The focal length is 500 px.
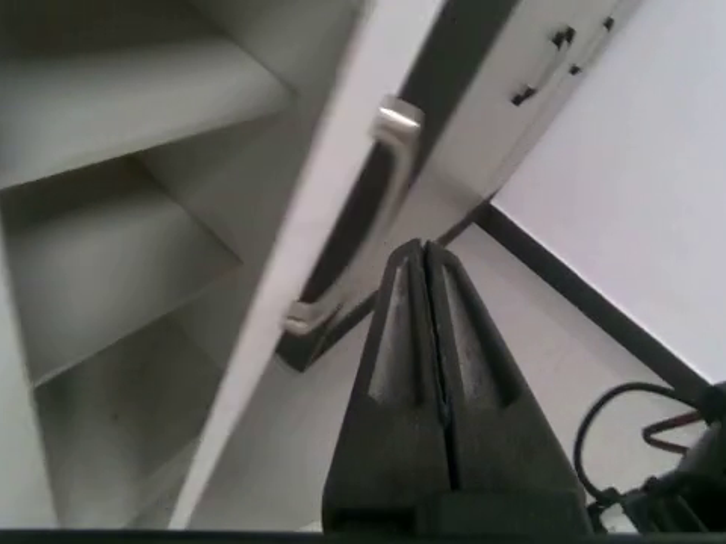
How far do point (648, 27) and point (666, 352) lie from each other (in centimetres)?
67.3

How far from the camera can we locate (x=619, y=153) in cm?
94.2

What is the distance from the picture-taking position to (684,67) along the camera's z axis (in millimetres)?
820

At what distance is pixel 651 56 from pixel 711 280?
454 millimetres

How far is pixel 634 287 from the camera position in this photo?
105.3 cm

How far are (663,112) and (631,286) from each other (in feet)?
1.224

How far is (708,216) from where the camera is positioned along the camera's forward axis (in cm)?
90.7

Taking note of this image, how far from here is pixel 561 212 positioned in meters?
1.063

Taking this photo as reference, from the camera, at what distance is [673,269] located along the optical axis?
38.88 inches

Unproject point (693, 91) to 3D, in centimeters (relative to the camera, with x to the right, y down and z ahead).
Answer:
(57.2, -31.4, 83.0)

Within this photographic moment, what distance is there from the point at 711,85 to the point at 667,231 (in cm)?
28.0

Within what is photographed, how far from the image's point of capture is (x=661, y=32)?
2.667 ft

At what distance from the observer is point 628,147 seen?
0.927 metres

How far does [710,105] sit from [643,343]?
520 mm

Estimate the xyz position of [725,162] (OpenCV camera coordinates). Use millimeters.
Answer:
(647, -196, 853)

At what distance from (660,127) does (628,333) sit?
46.0cm

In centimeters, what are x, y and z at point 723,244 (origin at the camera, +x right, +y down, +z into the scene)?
(69.1, -5.4, 91.3)

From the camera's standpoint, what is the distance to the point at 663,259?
990mm
